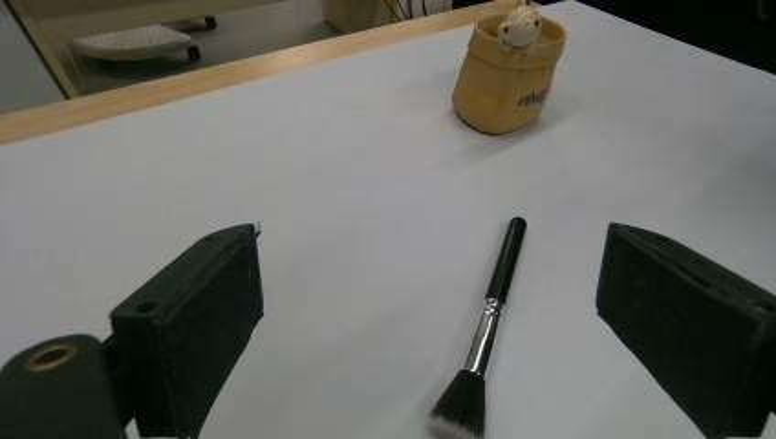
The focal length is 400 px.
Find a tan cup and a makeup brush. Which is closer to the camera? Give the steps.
Tan cup: pixel (506, 77), depth ≈ 30.9 cm
Makeup brush: pixel (456, 416), depth ≈ 17.1 cm
Compare the depths: 17.1 < 30.9
Closer: makeup brush
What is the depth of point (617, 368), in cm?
20.4
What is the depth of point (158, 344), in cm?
5.8
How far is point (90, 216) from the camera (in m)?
0.263
